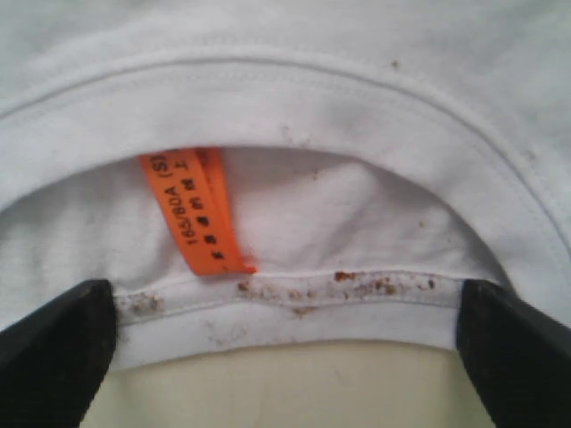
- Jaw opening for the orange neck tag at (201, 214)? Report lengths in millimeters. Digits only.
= 16
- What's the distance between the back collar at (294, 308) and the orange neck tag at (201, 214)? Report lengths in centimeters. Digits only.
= 3.6
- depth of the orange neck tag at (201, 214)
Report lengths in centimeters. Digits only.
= 10.2
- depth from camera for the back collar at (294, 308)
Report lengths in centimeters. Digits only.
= 11.6
